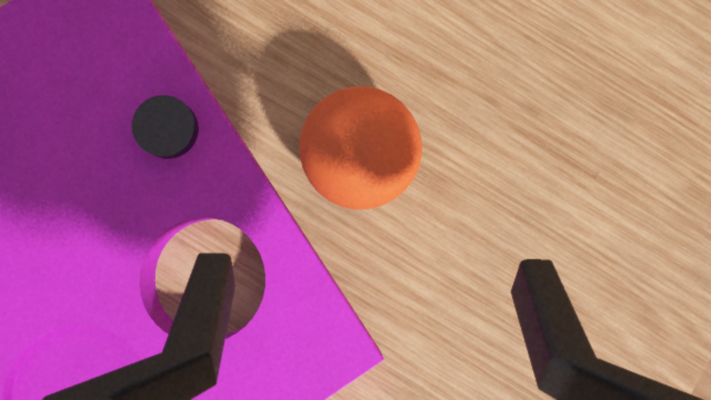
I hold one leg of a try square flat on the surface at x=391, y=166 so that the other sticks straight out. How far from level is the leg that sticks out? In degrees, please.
54 degrees
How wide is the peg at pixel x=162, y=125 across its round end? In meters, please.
0.020 m
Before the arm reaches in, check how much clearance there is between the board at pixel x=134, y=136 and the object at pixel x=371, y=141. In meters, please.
0.012 m
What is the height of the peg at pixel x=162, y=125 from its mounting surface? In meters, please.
0.006 m
